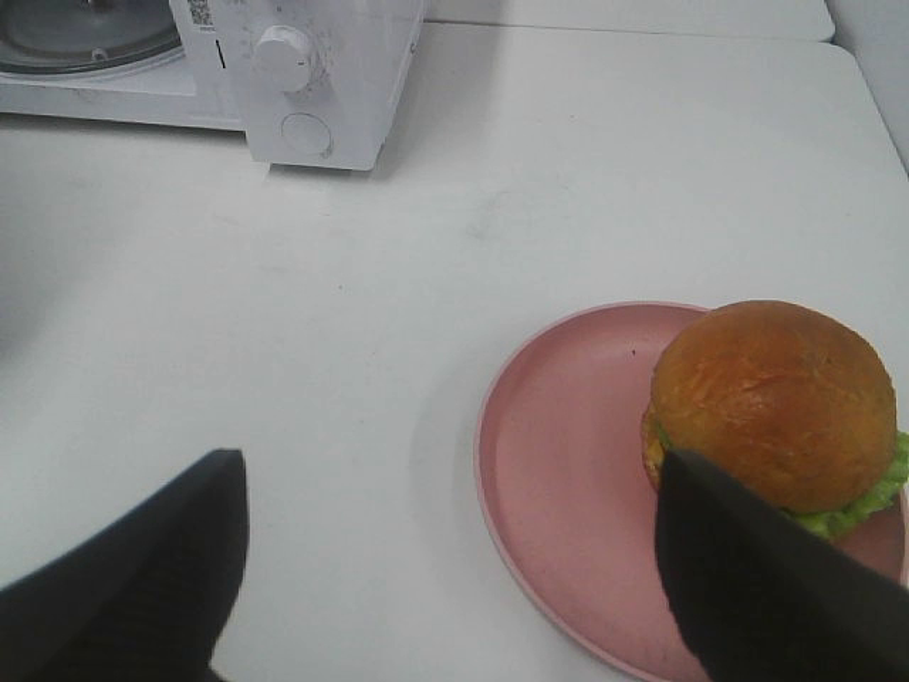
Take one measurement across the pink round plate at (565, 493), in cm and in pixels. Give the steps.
Real span: about 18.5 cm
Opposite edges: (588, 312), (592, 653)
Span in pixels = sqrt((592 - 588)^2 + (653 - 312)^2) = 341 px
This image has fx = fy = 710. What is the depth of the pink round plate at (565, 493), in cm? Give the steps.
Depth = focal length * real span / span in pixels = 710 * 18.5 / 341 = 38.5 cm
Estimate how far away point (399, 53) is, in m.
0.565
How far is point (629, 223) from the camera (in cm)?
51.1
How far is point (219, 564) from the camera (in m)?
0.105
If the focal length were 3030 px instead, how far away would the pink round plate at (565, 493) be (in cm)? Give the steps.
Depth = focal length * real span / span in pixels = 3030 * 18.5 / 341 = 164.4 cm
